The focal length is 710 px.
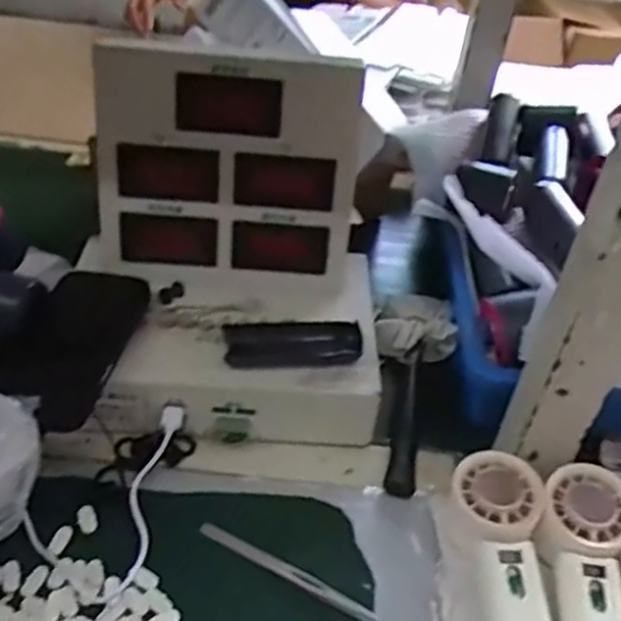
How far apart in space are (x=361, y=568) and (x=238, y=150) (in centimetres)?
31.2

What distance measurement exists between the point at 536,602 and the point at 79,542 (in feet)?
0.946

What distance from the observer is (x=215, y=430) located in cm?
52.4

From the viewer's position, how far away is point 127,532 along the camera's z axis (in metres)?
0.454

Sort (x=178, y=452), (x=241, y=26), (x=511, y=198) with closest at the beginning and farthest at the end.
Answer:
(x=178, y=452) < (x=511, y=198) < (x=241, y=26)

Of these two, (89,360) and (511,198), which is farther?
(511,198)

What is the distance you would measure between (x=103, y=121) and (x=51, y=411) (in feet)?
0.694

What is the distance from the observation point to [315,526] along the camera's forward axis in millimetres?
485

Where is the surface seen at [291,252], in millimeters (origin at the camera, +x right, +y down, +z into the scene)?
(-15, -47, 576)

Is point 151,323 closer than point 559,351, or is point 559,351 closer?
point 559,351

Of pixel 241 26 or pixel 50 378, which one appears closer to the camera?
pixel 50 378

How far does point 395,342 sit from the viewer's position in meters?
0.629

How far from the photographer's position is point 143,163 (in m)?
0.544

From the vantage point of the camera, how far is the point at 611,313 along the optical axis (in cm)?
40.5

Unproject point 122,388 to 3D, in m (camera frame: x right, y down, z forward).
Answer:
(-0.134, 0.055, 0.503)

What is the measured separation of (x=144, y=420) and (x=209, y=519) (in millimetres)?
87

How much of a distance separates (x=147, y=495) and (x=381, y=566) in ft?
0.533

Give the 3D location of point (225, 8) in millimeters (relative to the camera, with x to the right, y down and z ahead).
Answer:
(-87, -309, 723)

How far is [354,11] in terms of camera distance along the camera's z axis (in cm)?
107.1

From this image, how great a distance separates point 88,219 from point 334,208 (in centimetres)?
23.1

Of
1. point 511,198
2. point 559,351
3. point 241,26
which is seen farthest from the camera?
point 241,26

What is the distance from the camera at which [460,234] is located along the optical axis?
2.055 feet

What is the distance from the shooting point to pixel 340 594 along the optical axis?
45.4 cm
